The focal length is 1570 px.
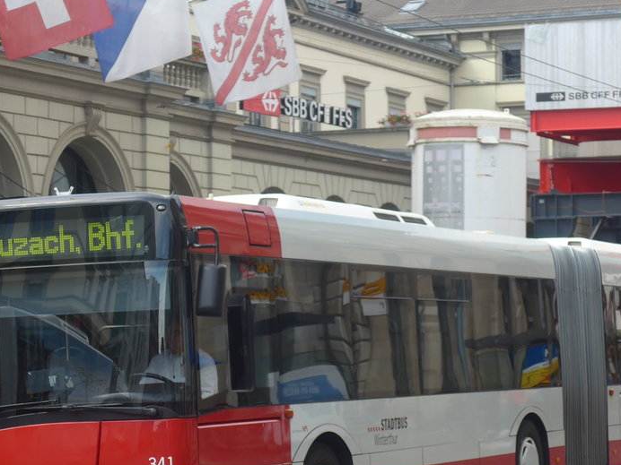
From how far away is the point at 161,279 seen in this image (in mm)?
10661

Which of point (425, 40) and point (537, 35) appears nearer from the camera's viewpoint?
point (537, 35)

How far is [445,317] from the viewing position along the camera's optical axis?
1441 cm

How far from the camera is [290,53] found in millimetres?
25028

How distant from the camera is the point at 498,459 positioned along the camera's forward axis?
15.3 m

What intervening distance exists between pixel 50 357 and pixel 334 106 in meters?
39.9

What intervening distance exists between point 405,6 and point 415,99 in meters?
12.0

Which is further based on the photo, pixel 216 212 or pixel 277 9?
pixel 277 9

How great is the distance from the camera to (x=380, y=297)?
13.4 meters

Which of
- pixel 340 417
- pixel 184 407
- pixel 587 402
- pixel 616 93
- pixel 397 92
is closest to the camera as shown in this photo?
pixel 184 407

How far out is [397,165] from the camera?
4450 cm

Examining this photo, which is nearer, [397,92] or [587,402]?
[587,402]

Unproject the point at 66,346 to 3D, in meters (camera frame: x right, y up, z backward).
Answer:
(-1.66, -0.78, -10.66)

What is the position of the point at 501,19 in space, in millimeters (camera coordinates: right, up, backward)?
(7942, 8895, -65211)

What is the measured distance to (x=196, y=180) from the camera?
33.2 metres

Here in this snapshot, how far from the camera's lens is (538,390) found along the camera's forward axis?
641 inches

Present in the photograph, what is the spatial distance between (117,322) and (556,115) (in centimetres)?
3205

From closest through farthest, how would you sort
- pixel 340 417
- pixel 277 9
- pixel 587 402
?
pixel 340 417
pixel 587 402
pixel 277 9

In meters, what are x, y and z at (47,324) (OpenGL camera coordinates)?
(-1.81, -0.63, -10.75)

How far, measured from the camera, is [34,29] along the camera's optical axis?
21049 mm

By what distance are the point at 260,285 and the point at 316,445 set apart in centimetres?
145

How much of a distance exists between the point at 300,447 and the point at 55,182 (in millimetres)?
18304

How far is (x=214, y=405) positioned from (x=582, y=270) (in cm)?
773
